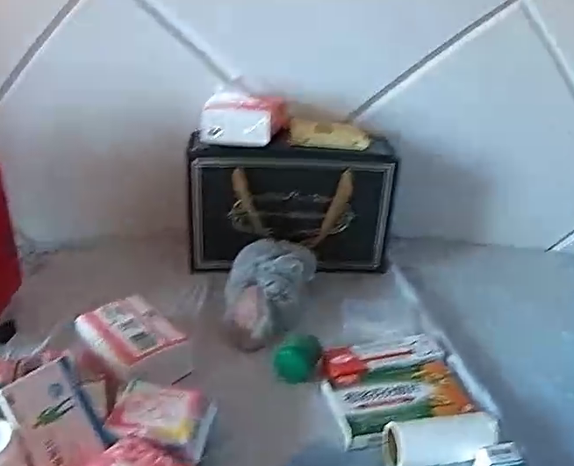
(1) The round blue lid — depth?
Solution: I can't see the round blue lid here.
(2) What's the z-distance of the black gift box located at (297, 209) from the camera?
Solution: 28.4 inches
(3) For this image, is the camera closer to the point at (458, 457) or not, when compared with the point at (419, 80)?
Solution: yes
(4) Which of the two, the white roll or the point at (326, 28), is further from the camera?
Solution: the point at (326, 28)
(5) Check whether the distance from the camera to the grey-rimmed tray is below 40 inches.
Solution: No grey-rimmed tray in view, so I can't say.
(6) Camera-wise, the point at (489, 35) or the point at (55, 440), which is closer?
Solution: the point at (55, 440)
